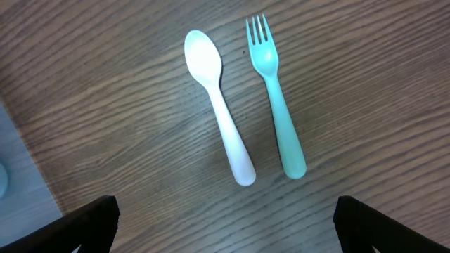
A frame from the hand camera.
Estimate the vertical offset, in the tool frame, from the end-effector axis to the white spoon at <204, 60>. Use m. The gripper should go 0.04 meters up.
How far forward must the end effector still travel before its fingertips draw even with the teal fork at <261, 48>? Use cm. The teal fork at <261, 48>: 16 centimeters.
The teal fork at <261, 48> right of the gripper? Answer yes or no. yes
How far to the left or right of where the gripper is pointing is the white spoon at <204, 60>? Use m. My estimate is 0.02 meters to the left.
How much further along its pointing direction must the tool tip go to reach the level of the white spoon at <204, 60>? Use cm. 15 centimeters along the approach axis.
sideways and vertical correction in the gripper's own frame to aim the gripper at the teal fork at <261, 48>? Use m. Move 0.04 meters to the right and 0.05 meters up.
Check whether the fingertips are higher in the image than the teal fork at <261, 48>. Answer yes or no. No.
